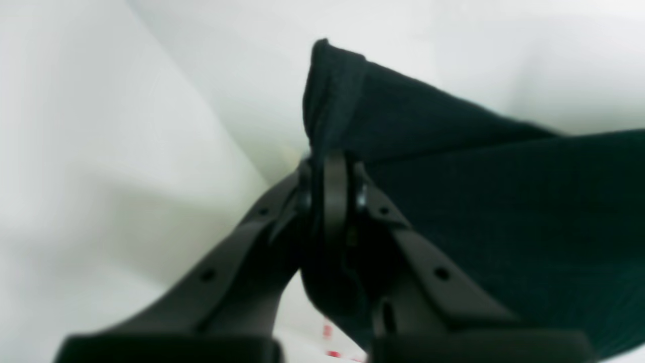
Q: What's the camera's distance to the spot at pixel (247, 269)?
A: Around 6.9 centimetres
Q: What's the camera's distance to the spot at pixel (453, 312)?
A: Around 5.2 centimetres
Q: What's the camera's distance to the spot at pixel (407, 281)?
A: Around 6.7 centimetres
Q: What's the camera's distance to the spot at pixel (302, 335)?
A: Around 53.2 centimetres
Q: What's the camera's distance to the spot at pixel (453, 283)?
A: Around 6.1 centimetres
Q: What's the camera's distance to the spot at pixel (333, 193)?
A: Around 9.5 centimetres
